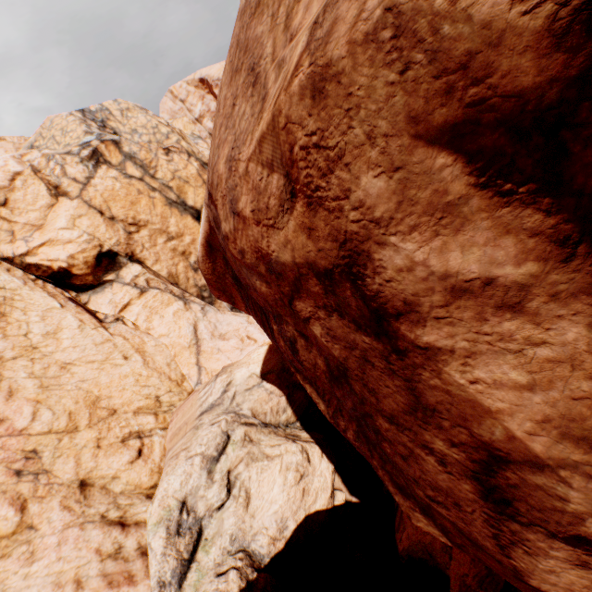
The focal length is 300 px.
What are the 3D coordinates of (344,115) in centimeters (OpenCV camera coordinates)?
(30, -111, 182)

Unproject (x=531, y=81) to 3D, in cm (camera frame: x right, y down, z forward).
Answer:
(94, -85, 118)

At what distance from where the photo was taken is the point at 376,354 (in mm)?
2639

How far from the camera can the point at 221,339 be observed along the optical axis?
18.5 metres

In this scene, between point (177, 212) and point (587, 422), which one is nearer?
point (587, 422)

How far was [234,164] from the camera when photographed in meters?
3.08

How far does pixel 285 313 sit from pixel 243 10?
350 centimetres

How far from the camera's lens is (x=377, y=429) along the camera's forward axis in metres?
3.35

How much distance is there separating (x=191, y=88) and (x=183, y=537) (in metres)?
46.8

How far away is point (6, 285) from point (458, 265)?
21.0 m

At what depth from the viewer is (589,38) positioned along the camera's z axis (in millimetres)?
1021

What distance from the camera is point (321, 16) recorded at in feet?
6.48

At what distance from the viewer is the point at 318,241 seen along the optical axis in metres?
2.37

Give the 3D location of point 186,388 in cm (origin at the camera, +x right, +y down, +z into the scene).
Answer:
(-616, 517, 1664)

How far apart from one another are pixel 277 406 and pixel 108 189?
61.3 ft

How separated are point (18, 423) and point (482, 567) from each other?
16.4 metres

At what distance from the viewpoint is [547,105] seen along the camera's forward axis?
1198 millimetres

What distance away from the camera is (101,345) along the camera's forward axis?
15570 mm

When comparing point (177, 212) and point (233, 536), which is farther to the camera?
point (177, 212)

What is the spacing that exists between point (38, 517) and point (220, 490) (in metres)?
6.25

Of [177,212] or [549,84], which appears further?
[177,212]

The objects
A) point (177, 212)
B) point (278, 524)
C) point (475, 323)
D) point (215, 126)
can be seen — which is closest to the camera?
point (475, 323)

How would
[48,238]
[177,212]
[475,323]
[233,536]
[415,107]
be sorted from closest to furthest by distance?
[415,107] < [475,323] < [233,536] < [48,238] < [177,212]
